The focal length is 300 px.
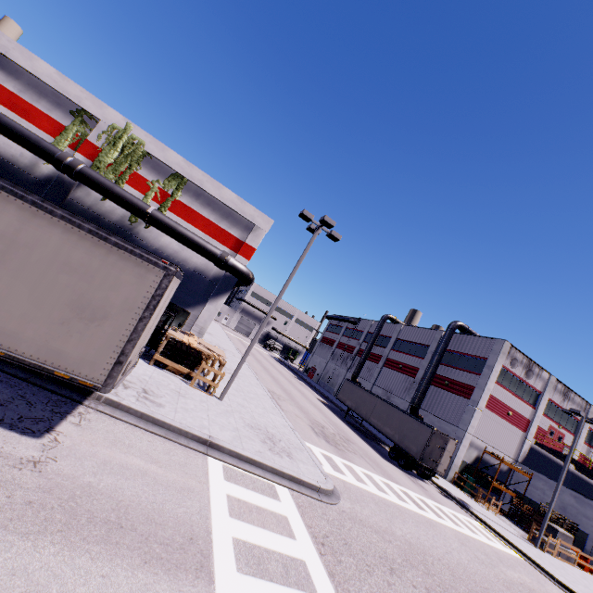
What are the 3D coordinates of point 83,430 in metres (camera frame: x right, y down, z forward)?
(-4.91, 3.09, 6.84)

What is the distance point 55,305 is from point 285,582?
22.6 feet

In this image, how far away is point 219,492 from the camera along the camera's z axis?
7.38 metres

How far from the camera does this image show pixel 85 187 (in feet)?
58.9

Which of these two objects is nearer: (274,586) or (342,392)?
(274,586)

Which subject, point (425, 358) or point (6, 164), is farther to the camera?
point (425, 358)

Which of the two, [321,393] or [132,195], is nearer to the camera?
[132,195]

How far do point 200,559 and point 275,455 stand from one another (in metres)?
5.92

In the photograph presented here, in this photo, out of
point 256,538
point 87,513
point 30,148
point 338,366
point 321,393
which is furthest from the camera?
point 338,366

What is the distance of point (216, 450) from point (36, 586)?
5.83 meters

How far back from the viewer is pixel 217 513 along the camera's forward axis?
658 cm

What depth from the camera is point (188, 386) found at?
13078mm

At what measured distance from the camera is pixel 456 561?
37.1 ft

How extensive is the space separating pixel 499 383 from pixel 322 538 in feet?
98.6

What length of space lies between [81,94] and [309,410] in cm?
2747

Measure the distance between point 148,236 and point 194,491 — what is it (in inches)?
645

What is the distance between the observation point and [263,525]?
23.2ft

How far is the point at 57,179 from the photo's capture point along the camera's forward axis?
56.9 ft

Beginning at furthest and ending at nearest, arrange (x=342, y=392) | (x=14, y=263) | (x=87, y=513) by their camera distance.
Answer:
(x=342, y=392) → (x=14, y=263) → (x=87, y=513)

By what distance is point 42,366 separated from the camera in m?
5.43

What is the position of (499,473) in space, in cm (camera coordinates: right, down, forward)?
(2077, 1803, 3028)

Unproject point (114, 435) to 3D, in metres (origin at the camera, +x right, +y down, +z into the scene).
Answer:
(-4.46, 3.42, 7.27)

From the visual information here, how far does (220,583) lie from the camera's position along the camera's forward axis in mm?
4965
